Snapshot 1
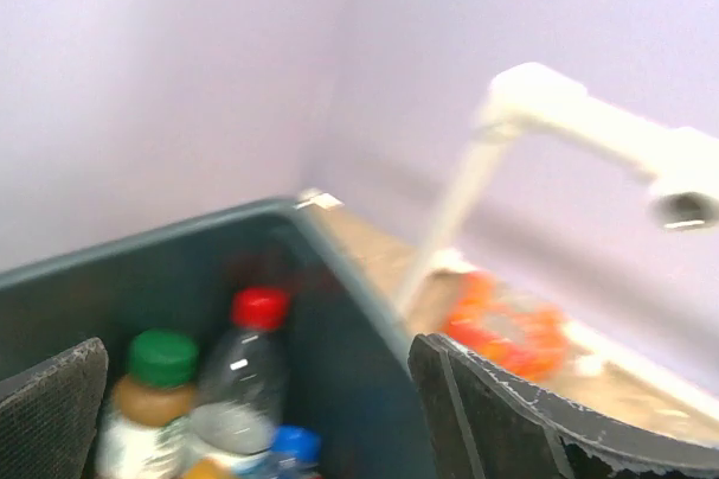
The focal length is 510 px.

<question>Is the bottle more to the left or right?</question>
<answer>Left.</answer>
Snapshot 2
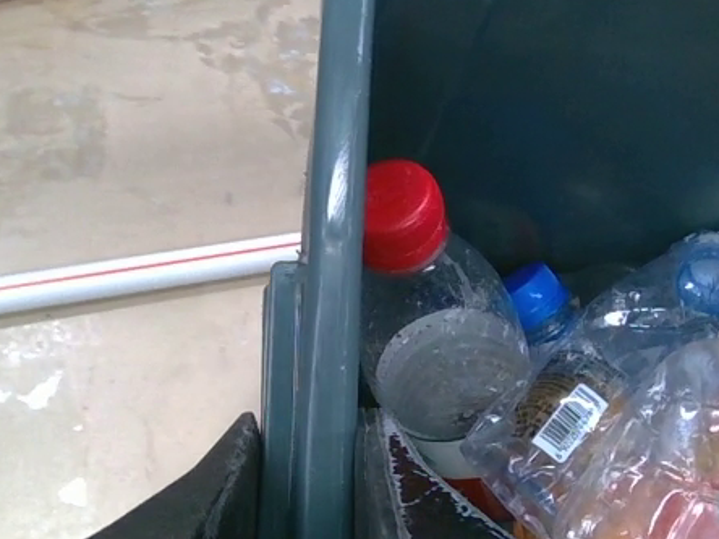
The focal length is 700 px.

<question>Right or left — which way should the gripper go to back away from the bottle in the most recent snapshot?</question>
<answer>Left.</answer>
